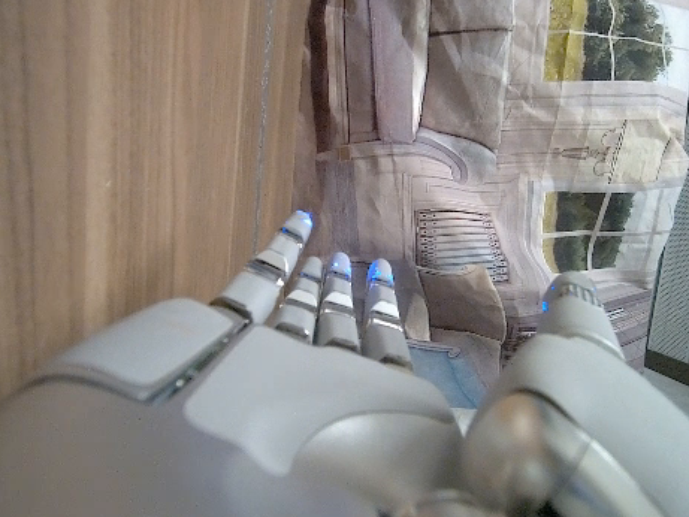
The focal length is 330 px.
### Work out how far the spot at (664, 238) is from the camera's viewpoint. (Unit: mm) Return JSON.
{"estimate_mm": 663}

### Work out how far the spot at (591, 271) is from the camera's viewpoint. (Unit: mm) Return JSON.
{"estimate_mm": 696}

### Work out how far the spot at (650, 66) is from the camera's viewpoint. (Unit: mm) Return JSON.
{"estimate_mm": 579}

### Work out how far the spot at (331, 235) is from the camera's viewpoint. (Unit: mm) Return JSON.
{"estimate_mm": 635}

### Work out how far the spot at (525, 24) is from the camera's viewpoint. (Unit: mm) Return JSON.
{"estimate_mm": 573}

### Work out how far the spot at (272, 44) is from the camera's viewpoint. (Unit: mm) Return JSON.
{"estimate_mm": 407}

